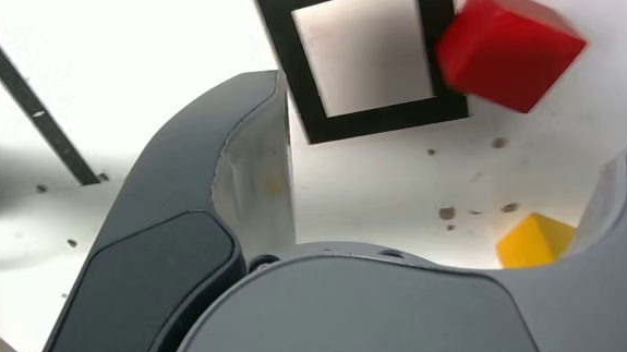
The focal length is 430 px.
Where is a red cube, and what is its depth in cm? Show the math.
Position in the image: (507, 47)
Opposite edges: (455, 18), (554, 82)
Size in pixels = sqrt((554 - 455)^2 + (82 - 18)^2) = 118 px
Real size: about 5.2 cm
Distance from the camera = focal length * real size / size in pixels = 430 * 5.2 / 118 = 18.9 cm
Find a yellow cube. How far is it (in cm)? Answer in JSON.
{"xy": [541, 238], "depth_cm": 26.4}
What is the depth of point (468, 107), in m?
0.241
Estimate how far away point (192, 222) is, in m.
0.074
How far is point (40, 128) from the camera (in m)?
0.306
